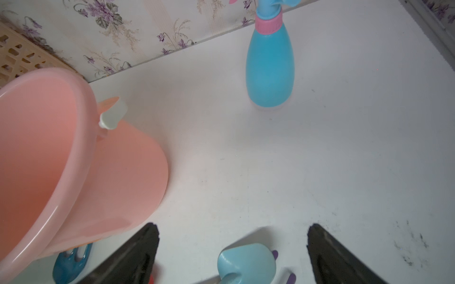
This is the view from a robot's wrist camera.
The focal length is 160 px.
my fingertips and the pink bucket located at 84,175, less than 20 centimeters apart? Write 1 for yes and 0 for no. 1
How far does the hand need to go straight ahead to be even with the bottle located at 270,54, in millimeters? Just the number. 170
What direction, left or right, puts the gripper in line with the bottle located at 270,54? right
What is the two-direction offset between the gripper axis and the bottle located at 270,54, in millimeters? 52 right and 89 up
